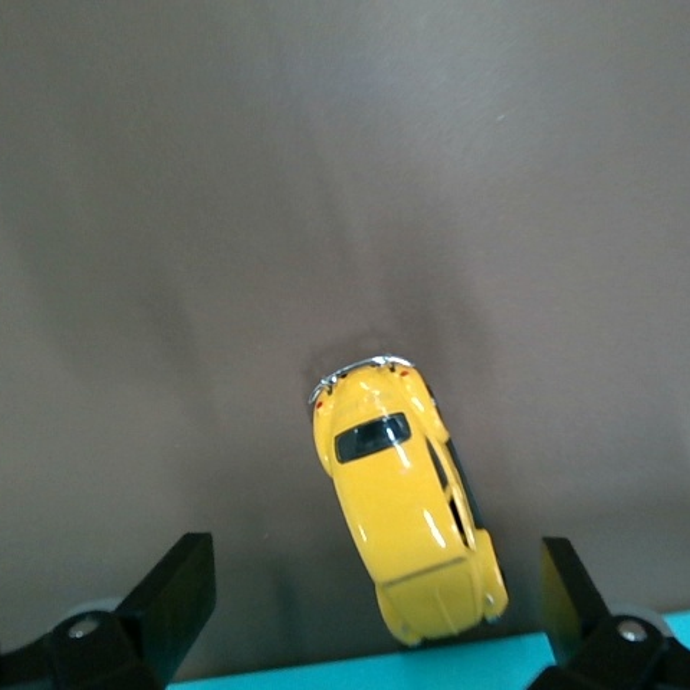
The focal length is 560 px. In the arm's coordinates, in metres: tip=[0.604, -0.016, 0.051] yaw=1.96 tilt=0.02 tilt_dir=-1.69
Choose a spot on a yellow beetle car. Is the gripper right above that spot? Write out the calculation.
Yellow beetle car: pixel (404, 502)
Spot straight below the gripper: (388, 513)
Offset right in the image: about 0.006 m
Offset up in the image: about 0.004 m
Image right, in the arm's axes = (cos(yaw), sin(yaw)) = (cos(1.96), sin(1.96)) = (-0.379, 0.925)
Image up, in the arm's axes = (-sin(yaw), cos(yaw)) = (-0.925, -0.379)
Move = offset right * image right + offset up * image up = 0.006 * (-0.379, 0.925) + 0.004 * (-0.925, -0.379) = (-0.006, 0.004) m
Goal = tip + move = (0.604, -0.016) + (-0.006, 0.004) = (0.598, -0.012) m
Distance to move = sqrt((-0.006)^2 + 0.004^2) = 0.007 m
Lined up (within 0.02 m)? 0.007 < 0.02, so yes
